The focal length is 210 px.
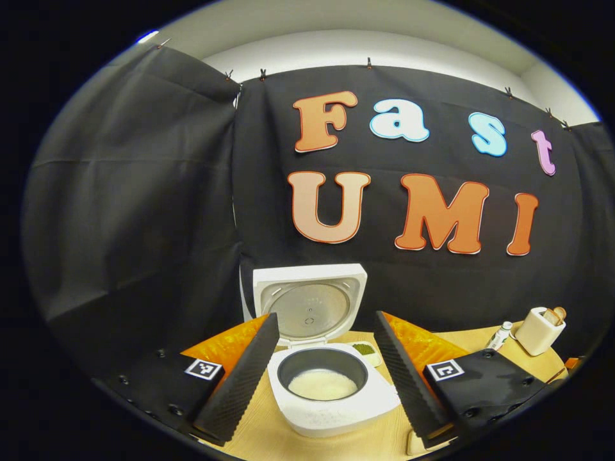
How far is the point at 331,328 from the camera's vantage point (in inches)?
16.92

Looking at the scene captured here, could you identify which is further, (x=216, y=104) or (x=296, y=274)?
(x=216, y=104)

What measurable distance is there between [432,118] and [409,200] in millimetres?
406

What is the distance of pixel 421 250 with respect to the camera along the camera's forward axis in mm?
657

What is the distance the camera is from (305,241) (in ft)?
2.666

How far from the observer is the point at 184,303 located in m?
0.612

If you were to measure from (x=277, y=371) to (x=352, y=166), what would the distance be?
74.7 centimetres

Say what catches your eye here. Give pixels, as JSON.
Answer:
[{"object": "wooden table", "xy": [365, 442]}]

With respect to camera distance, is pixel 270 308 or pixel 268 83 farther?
pixel 268 83

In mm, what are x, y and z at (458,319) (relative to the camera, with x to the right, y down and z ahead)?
(636, 439, 622)

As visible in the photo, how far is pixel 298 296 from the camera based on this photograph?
370 mm

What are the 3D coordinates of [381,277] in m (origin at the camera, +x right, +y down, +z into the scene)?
(0.278, 0.205, 0.722)

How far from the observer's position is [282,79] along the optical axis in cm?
73.4

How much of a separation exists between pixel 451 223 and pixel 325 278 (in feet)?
1.822

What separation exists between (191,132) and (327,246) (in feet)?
2.432

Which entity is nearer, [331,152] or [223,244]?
[331,152]

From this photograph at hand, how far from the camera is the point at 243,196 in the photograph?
33.55 inches

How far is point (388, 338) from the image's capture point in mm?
104
